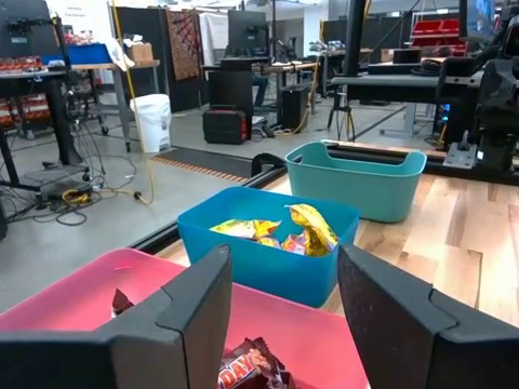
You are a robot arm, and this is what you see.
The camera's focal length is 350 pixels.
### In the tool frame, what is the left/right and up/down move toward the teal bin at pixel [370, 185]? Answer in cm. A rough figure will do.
right by 15 centimetres, down by 9 centimetres

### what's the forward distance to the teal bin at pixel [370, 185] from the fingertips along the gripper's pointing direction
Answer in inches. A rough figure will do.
roughly 14 inches

